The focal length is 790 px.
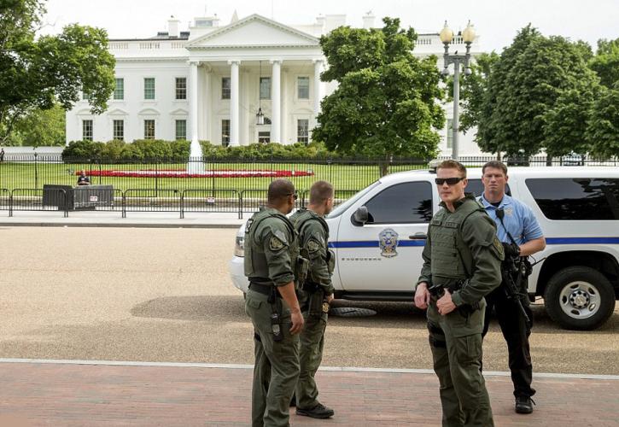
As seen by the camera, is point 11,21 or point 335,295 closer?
point 335,295

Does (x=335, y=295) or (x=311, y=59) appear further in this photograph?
(x=311, y=59)

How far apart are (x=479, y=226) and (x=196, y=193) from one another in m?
29.3

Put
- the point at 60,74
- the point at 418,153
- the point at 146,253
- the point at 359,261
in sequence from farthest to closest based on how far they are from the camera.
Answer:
1. the point at 60,74
2. the point at 418,153
3. the point at 146,253
4. the point at 359,261

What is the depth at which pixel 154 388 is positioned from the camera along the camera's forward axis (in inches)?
245

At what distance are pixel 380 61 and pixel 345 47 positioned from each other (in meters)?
1.95

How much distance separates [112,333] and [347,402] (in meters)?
3.69

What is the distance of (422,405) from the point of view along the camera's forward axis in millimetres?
5867

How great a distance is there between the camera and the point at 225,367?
6891 millimetres

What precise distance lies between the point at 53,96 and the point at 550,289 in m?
49.1

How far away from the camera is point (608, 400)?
605 cm

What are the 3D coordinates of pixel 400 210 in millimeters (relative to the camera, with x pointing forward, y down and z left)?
(9203, -35, -1060)

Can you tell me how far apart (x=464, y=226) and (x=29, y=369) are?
4.19 metres

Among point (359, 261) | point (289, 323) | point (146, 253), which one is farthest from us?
point (146, 253)

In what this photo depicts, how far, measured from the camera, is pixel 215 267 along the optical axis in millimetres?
14375

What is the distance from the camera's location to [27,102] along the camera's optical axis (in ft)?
173

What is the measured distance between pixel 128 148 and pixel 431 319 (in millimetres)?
62177

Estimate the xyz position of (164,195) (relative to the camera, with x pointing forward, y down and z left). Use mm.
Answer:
(34156, -798, 6310)

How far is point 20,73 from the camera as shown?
4966 centimetres

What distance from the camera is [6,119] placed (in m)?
68.8

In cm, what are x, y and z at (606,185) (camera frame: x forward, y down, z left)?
(895, -32, -339)

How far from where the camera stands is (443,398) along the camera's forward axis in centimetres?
501
